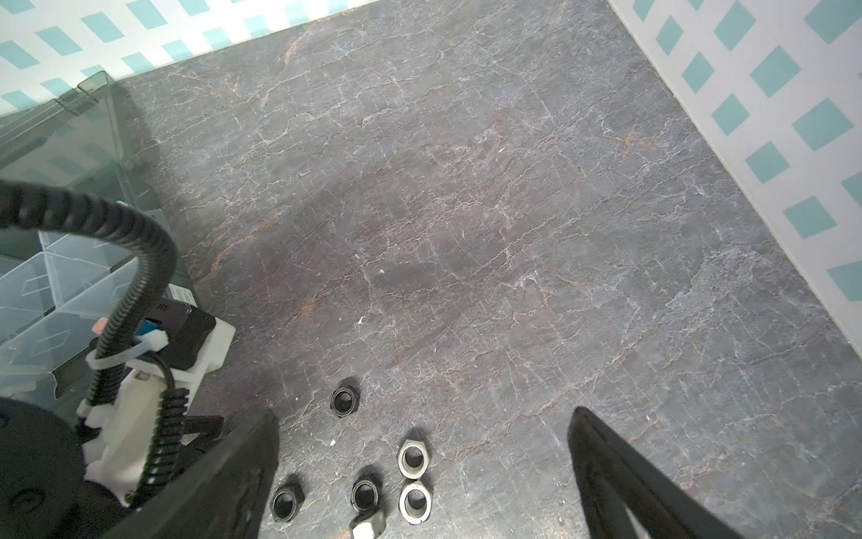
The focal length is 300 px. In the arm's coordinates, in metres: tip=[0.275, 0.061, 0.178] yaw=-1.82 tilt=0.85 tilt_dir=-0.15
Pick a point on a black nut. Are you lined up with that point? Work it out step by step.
Black nut: pixel (345, 395)
Going straight down, the gripper lands at: (444, 403)
Error right in the picture ≈ -0.082 m
Error up in the picture ≈ 0.006 m
Picture right, in the arm's axes = (cos(yaw), sin(yaw)) = (cos(-1.82), sin(-1.82)) = (-0.247, -0.969)
Picture up, in the arm's axes = (-sin(yaw), cos(yaw)) = (0.969, -0.247)
Move = error right × picture right + error up × picture up = -0.082 × (-0.247, -0.969) + 0.006 × (0.969, -0.247) = (0.026, 0.078) m
New position = tip + move = (0.275, 0.061) + (0.026, 0.078) = (0.301, 0.139) m
Distance to move = √(0.026² + 0.078²) = 0.082 m
Lined up (within 0.02 m)? 0.082 ≥ 0.02, so no
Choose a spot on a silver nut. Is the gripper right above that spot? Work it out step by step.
Silver nut: pixel (414, 459)
Going straight down, the gripper lands at: (444, 403)
Error right in the picture ≈ -0.024 m
Error up in the picture ≈ -0.038 m
Picture right, in the arm's axes = (cos(yaw), sin(yaw)) = (cos(-1.82), sin(-1.82)) = (-0.247, -0.969)
Picture up, in the arm's axes = (-sin(yaw), cos(yaw)) = (0.969, -0.247)
Move = error right × picture right + error up × picture up = -0.024 × (-0.247, -0.969) + (-0.038) × (0.969, -0.247) = (-0.031, 0.033) m
New position = tip + move = (0.275, 0.061) + (-0.031, 0.033) = (0.244, 0.094) m
Distance to move = √((-0.031)² + 0.033²) = 0.045 m
Lined up (within 0.02 m)? 0.045 ≥ 0.02, so no
